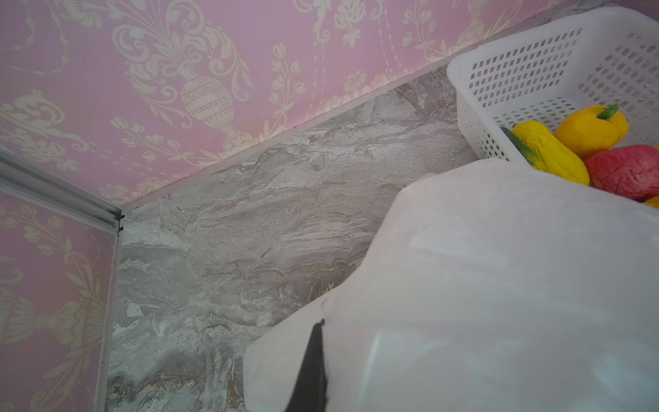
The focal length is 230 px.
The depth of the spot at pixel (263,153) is 485 millimetres.
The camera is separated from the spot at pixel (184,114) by 420 millimetres.
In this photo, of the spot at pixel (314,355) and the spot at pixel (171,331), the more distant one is the spot at pixel (171,331).
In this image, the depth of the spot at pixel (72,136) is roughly 383 millimetres.
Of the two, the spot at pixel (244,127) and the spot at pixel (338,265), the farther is the spot at pixel (244,127).
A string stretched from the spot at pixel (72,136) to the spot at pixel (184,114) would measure 173 millimetres.
